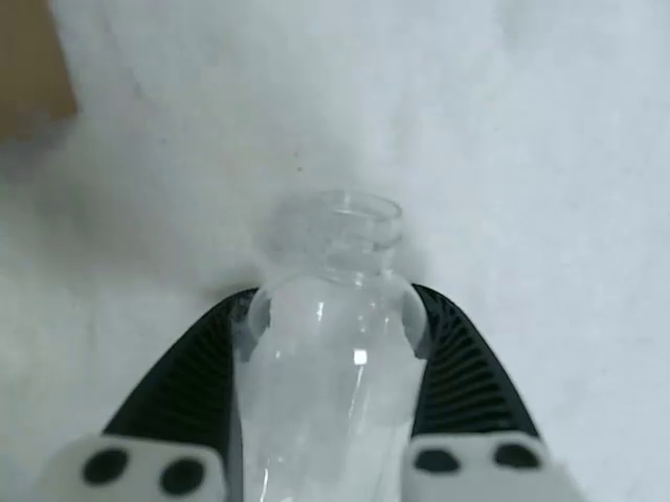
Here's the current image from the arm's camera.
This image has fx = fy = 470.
| nearest pick (pixel (505, 410), pixel (138, 284)) | Pixel (505, 410) |
| pixel (53, 311) observed depth | 14.9cm |
| viewer distance to pixel (509, 85) | 12.8cm |
| pixel (124, 363) distance from viewpoint | 15.7cm |
